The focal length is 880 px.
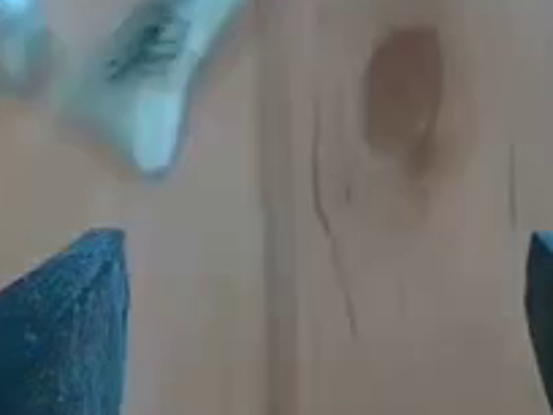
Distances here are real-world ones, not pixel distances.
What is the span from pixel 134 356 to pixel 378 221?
56mm

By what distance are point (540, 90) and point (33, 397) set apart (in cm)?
13.8

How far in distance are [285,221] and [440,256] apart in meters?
0.032

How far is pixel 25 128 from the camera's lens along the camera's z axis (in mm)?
194

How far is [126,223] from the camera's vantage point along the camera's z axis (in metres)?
0.187

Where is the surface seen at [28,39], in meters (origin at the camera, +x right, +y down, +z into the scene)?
(-0.057, -0.039, 0.198)

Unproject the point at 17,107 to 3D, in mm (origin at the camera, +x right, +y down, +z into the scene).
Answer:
(-59, -23, 195)

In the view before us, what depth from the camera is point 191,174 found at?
18.7 centimetres

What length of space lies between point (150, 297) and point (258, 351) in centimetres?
2.5

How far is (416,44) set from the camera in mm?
188

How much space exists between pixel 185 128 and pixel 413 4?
0.057 meters

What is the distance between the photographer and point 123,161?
0.622 feet

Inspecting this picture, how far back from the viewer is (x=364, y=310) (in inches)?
6.98

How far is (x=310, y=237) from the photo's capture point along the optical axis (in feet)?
0.595

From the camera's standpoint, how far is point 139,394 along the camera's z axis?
0.586 ft

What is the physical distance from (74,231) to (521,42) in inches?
4.07

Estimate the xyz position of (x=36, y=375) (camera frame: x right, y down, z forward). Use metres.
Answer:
(-0.020, 0.014, 0.074)

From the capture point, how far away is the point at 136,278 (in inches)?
7.23
